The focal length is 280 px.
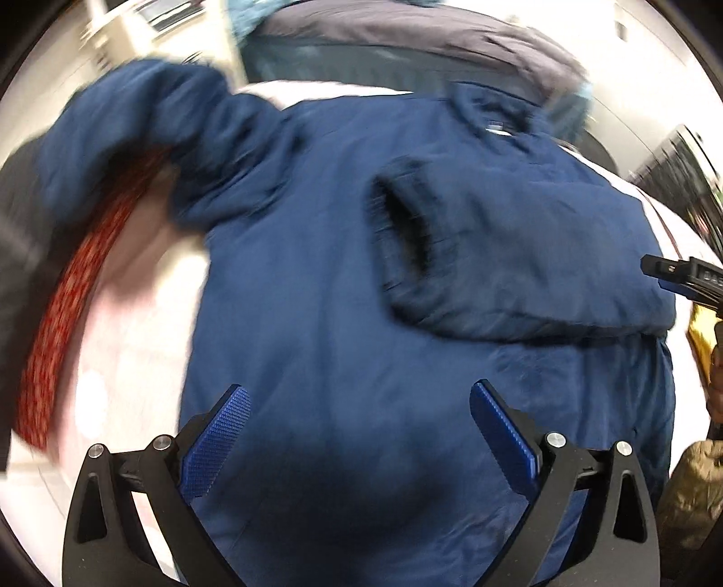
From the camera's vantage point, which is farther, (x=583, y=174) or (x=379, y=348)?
(x=583, y=174)

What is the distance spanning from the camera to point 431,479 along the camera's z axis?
0.573ft

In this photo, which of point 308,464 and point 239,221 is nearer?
point 308,464

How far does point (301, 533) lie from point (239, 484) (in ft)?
0.202

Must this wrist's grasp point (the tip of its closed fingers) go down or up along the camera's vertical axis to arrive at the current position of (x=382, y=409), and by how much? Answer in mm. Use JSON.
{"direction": "down", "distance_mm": 41}

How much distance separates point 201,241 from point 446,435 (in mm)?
295

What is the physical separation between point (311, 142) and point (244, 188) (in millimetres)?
92

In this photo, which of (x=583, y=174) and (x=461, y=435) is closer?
(x=461, y=435)

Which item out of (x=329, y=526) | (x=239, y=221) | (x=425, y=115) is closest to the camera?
(x=329, y=526)

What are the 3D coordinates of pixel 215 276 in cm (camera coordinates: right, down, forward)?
(-12.2, -2.3, 21.1)

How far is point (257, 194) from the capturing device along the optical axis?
0.727ft

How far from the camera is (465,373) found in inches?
7.96

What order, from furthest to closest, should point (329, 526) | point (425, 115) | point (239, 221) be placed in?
point (425, 115), point (239, 221), point (329, 526)

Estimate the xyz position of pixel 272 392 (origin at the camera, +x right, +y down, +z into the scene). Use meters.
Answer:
(-0.064, 0.064, 0.188)

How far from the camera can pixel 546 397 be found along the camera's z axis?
0.657 feet

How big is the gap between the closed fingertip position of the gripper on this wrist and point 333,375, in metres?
0.068

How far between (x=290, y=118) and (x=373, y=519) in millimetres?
367

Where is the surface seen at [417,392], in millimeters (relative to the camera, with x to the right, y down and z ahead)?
(42, 66, 195)

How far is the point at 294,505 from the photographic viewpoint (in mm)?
163

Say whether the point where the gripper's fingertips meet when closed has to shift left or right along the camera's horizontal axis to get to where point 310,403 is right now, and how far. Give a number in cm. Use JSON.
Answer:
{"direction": "left", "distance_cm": 3.5}

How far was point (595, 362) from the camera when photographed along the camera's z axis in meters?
0.210

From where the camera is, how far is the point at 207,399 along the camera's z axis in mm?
182

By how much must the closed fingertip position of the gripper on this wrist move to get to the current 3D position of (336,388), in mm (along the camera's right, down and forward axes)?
(-17, 26, 60)

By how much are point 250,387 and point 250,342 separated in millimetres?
34

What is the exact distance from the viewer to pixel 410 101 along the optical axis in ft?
1.005

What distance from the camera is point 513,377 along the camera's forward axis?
20.5cm

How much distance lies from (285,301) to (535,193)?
224 mm
